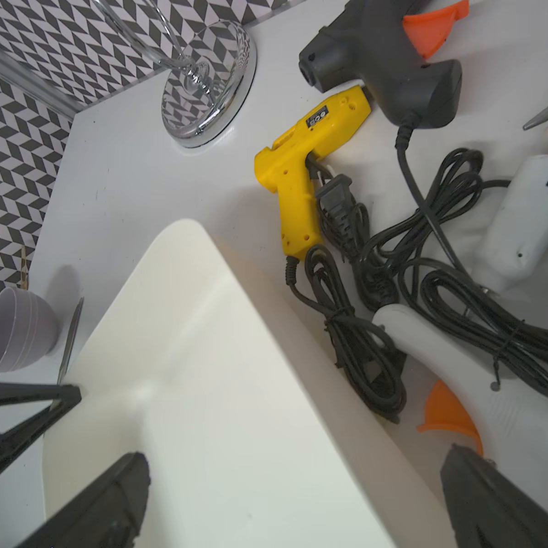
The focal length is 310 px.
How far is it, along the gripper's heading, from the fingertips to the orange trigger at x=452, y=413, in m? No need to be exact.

0.07 metres

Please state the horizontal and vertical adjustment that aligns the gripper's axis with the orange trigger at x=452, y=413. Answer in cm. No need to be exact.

Right: 10 centimetres, then down: 5 centimetres

